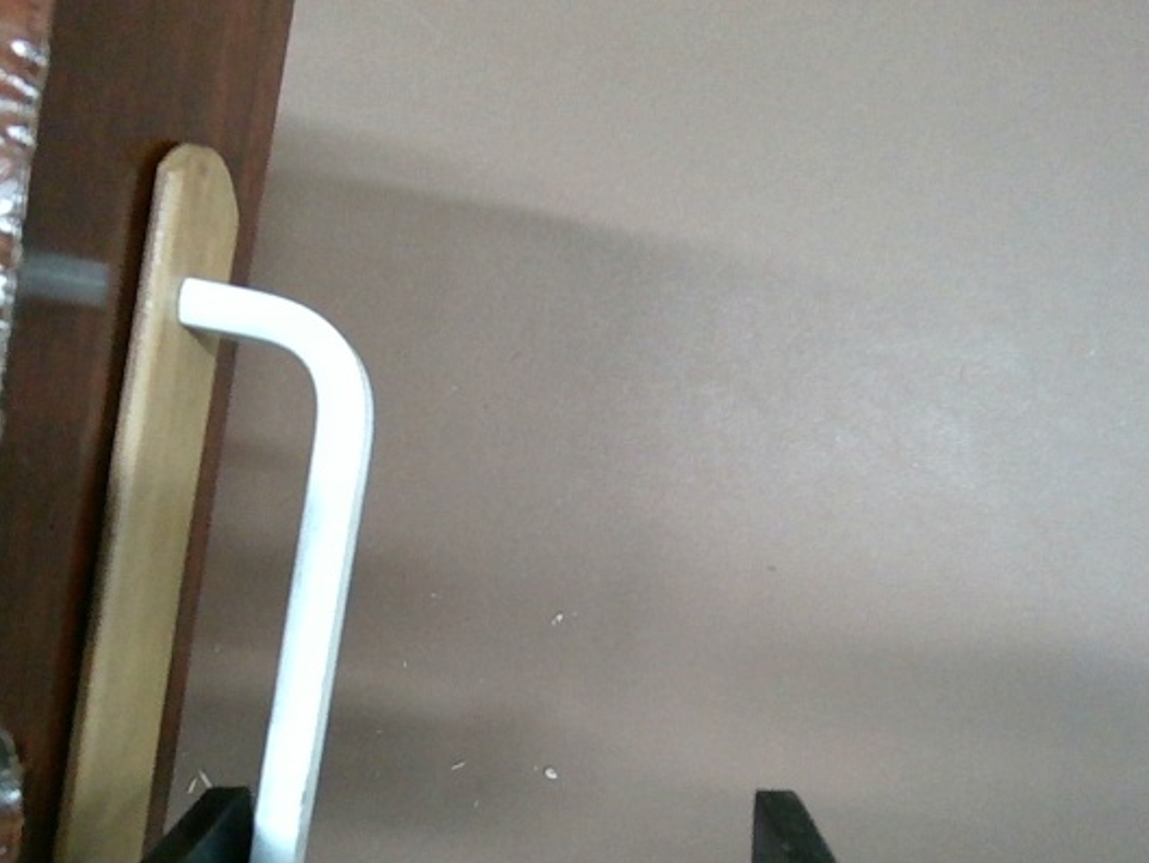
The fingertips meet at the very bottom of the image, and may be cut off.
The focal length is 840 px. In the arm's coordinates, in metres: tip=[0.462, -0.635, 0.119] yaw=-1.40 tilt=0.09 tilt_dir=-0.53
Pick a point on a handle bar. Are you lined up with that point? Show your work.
Handle bar: pixel (322, 631)
Spot straight below the gripper: (511, 704)
Gap right in the picture ≈ -0.026 m
Gap up in the picture ≈ 0.048 m
Picture right, in the arm's axes = (cos(yaw), sin(yaw)) = (cos(-1.40), sin(-1.40)) = (0.170, -0.985)
Picture up, in the arm's axes = (-sin(yaw), cos(yaw)) = (0.985, 0.170)
Move = gap right × picture right + gap up × picture up = -0.026 × (0.170, -0.985) + 0.048 × (0.985, 0.170) = (0.043, 0.034) m
Goal = tip + move = (0.462, -0.635) + (0.043, 0.034) = (0.505, -0.601) m
Distance to move = √(0.043² + 0.034²) = 0.055 m
Lined up (within 0.02 m)? 0.055 ≥ 0.02, so no
